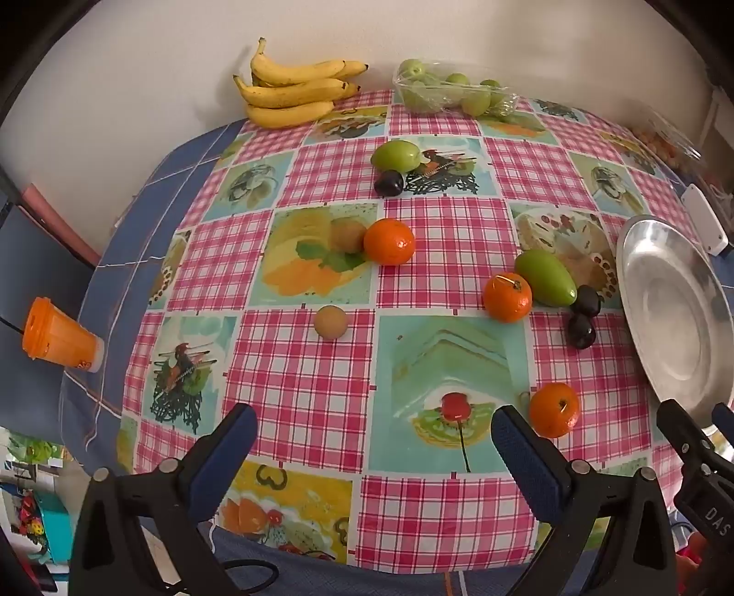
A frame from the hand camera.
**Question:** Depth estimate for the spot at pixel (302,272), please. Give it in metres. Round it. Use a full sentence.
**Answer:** From the lens, the spot at pixel (302,272) is about 0.25 m away.

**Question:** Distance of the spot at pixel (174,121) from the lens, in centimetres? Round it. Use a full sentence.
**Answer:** In camera coordinates, the spot at pixel (174,121) has a depth of 42 cm.

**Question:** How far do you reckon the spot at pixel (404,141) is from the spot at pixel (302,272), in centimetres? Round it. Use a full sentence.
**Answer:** The segment joining the spot at pixel (404,141) and the spot at pixel (302,272) has a length of 18 cm.

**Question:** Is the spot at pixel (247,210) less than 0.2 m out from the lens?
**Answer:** no

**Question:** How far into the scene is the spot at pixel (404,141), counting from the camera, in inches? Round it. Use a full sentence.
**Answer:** The estimated depth of the spot at pixel (404,141) from the camera is 10 in.

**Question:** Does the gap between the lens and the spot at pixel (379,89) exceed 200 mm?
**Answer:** yes

